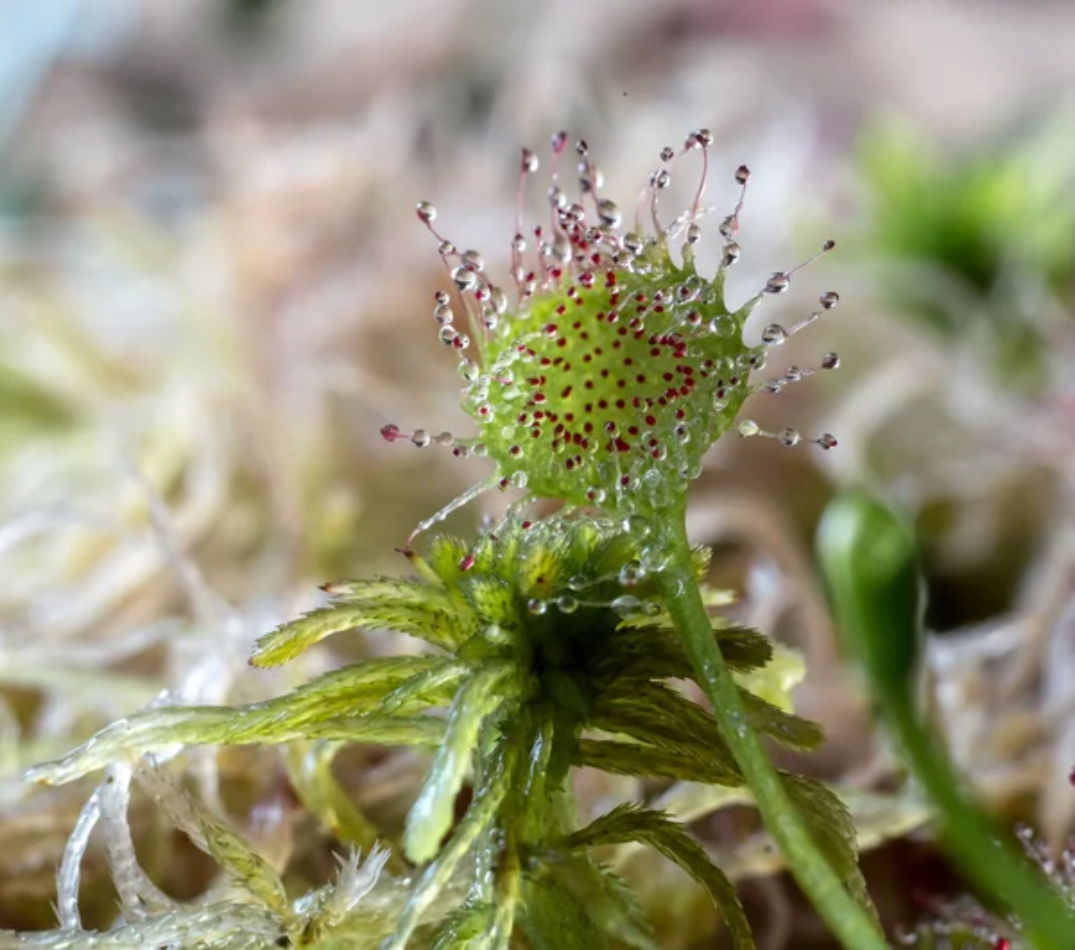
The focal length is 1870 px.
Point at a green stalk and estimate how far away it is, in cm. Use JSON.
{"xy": [891, 674], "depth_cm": 4.4}
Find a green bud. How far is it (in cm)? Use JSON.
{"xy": [873, 587], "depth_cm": 4.4}
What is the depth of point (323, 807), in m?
0.060
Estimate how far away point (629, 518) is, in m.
0.051
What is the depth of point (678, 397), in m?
0.051
